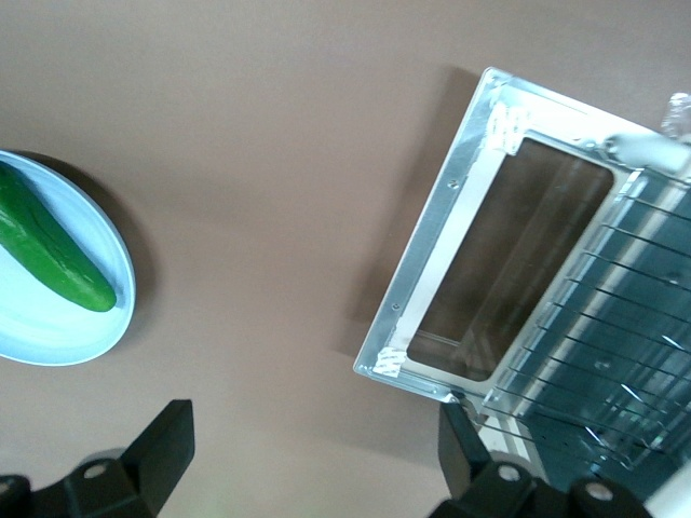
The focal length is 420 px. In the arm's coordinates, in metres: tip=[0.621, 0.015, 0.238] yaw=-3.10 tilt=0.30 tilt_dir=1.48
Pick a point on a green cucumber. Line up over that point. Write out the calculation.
Green cucumber: at (32, 236)
Spot straight below the gripper: (349, 209)
Gap right in the picture ≈ -0.269 m
Gap up in the picture ≈ -0.009 m
Picture right, in the arm's axes = (cos(yaw), sin(yaw)) = (cos(-3.10), sin(-3.10)) = (-0.999, -0.042)
Picture up, in the arm's axes = (-sin(yaw), cos(yaw)) = (0.042, -0.999)
Move = gap right × picture right + gap up × picture up = -0.269 × (-0.999, -0.042) + (-0.009) × (0.042, -0.999) = (0.268, 0.020) m
Target = tip + move = (0.621, 0.015) + (0.268, 0.020) = (0.889, 0.035) m
Distance to move = √(0.268² + 0.020²) = 0.269 m
Already lined up (within 0.02 m)? 0.269 ≥ 0.02, so no
